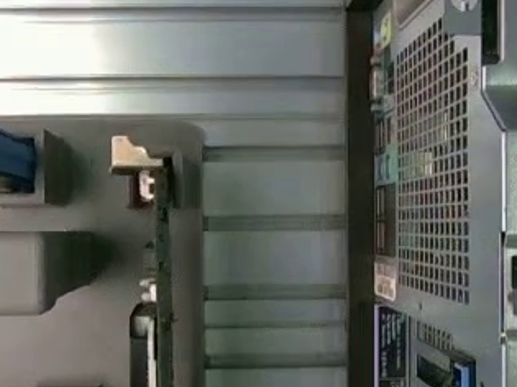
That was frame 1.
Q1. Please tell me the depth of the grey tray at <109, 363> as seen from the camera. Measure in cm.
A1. 35.4

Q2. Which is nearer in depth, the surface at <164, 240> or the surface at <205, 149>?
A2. surface at <164, 240>

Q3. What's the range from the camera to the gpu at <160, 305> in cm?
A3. 28.3

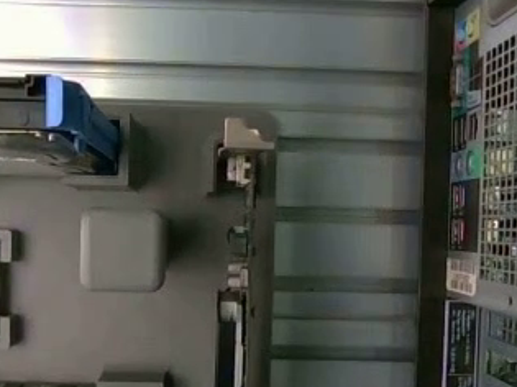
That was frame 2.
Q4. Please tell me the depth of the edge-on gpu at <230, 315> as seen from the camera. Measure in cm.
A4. 28.6

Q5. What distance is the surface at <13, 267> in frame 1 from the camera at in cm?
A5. 21.5

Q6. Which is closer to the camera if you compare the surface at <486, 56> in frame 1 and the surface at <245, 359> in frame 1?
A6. surface at <486, 56> in frame 1

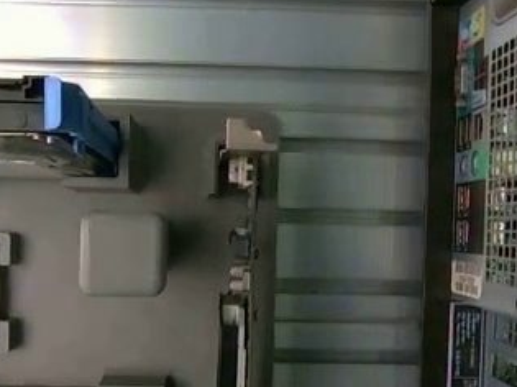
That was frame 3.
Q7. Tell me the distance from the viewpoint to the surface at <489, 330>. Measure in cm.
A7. 35.0

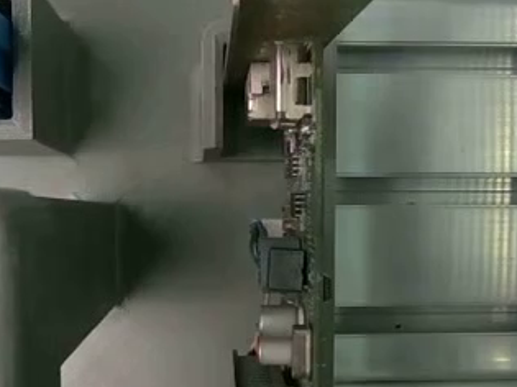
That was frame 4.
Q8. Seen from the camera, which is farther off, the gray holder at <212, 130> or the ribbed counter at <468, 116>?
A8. ribbed counter

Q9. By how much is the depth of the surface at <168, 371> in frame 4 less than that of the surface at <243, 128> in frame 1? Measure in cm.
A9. 18.0

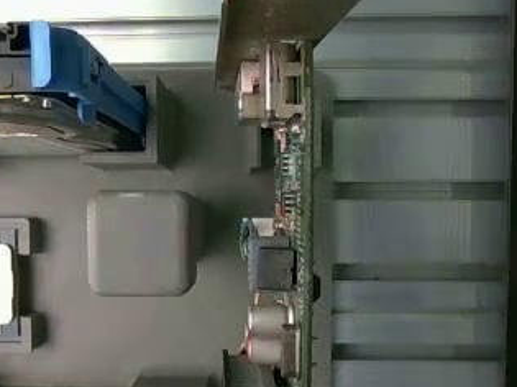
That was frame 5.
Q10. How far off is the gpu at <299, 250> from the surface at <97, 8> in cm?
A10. 23.3

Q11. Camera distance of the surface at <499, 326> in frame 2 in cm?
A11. 34.0

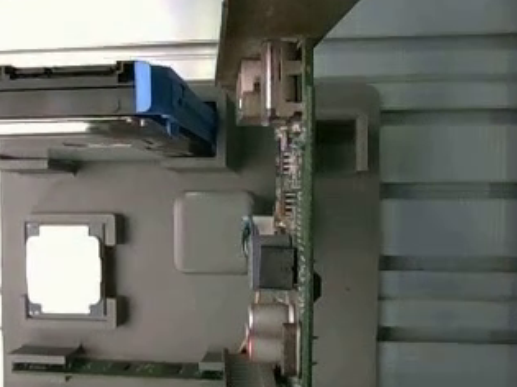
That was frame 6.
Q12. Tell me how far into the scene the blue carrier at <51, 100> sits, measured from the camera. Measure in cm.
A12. 21.7

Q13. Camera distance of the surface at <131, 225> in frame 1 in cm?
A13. 35.9

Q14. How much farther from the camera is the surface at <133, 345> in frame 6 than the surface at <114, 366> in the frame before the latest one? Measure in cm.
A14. 5.4

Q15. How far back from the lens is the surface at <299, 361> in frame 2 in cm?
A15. 36.6

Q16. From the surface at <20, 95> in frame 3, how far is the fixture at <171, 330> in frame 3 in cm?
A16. 18.4

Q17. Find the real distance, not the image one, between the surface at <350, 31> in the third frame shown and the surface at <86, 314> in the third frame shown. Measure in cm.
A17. 21.5

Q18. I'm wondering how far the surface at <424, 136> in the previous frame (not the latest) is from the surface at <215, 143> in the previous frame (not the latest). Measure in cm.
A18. 10.0

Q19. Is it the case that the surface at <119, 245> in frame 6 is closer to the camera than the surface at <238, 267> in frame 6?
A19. No.

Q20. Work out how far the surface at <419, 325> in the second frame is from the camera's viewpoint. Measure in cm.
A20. 35.7

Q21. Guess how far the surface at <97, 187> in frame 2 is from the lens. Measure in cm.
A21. 33.4

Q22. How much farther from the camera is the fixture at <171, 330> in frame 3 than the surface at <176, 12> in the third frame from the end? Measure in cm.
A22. 16.1

